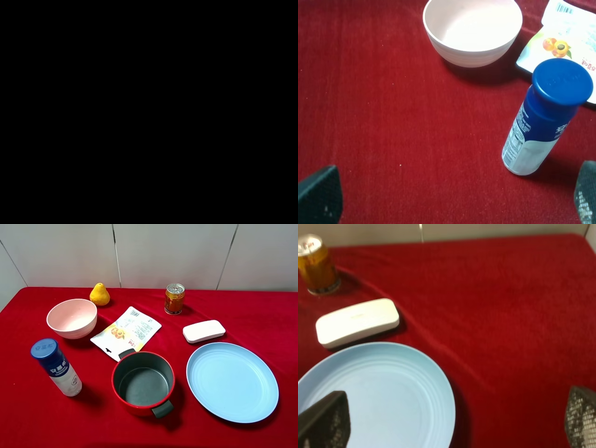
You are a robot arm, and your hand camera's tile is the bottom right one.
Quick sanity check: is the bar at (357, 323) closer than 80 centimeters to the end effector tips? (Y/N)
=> Y.
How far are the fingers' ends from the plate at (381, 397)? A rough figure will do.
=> Measured at the fingertips, my distance to the plate at (381, 397) is 12 inches.
